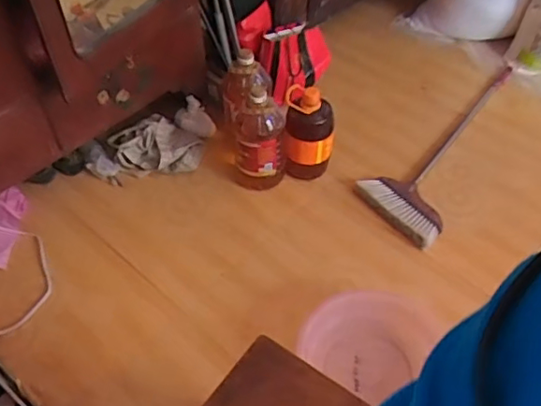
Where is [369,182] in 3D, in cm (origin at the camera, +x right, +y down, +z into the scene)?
(30.4, -6.2, 177.6)

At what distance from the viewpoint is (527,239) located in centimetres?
167.3

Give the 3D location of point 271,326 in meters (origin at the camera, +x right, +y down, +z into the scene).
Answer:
(0.004, 0.334, 1.554)

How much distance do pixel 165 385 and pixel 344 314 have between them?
495mm

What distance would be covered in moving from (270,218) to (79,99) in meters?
0.654

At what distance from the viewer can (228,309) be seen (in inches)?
62.09

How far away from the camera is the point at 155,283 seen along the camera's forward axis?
163.8cm

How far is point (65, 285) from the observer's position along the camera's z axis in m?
1.651

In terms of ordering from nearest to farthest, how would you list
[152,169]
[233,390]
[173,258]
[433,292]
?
[233,390] → [433,292] → [173,258] → [152,169]

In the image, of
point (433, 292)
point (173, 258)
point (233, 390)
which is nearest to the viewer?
point (233, 390)

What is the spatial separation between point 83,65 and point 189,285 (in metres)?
0.659

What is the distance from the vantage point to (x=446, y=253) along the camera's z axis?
1.646 m

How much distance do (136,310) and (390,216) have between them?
783mm

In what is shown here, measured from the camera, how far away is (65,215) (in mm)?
1780

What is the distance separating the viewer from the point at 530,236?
1.675 metres

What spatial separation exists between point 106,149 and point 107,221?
0.997 feet

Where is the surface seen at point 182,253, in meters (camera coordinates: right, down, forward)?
(-0.257, 0.150, 1.695)

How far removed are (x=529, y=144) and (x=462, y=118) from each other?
24.8 cm

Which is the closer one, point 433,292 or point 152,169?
point 433,292

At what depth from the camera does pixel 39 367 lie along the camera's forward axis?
4.850 ft

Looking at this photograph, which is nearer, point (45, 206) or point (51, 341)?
point (51, 341)

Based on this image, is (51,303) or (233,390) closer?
(233,390)

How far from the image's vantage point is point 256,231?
1.752 meters
